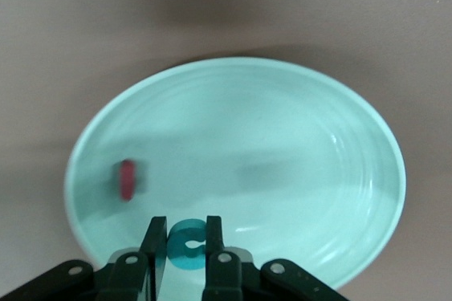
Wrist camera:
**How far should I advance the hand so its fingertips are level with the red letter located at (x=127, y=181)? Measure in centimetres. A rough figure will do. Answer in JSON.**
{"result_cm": 3}

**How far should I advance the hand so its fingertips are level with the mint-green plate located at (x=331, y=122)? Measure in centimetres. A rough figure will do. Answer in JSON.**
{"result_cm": 2}

